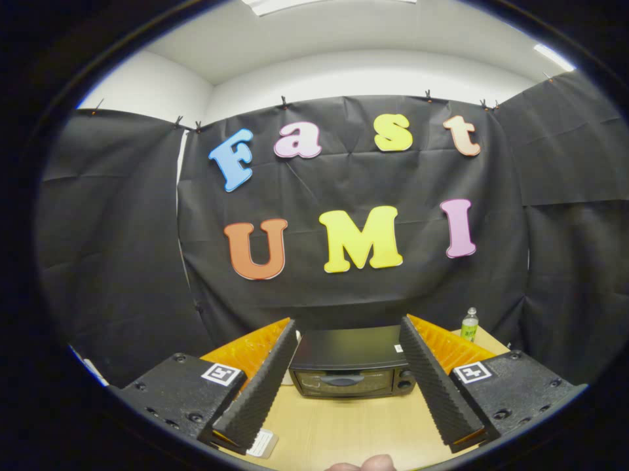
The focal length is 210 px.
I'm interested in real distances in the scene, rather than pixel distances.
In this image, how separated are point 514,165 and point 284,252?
1.290 meters

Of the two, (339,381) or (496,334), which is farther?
(496,334)

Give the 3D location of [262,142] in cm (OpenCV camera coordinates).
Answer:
(-27.9, -53.0, 94.1)

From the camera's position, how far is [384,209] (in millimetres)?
838

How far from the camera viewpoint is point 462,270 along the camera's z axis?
2.476ft

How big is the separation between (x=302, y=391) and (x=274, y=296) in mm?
540

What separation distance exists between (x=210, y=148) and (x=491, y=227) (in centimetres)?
153.2

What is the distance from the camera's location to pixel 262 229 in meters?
0.922

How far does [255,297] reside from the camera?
0.905m

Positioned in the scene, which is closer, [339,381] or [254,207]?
[339,381]

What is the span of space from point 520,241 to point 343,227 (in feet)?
2.973

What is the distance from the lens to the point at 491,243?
72.7 cm

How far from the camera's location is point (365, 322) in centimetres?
82.3

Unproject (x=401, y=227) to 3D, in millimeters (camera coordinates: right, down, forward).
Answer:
(356, -37, 821)

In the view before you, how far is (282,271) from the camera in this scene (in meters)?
0.895

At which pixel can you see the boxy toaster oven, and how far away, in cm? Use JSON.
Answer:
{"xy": [351, 363], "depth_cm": 39.4}

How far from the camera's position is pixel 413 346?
0.104m
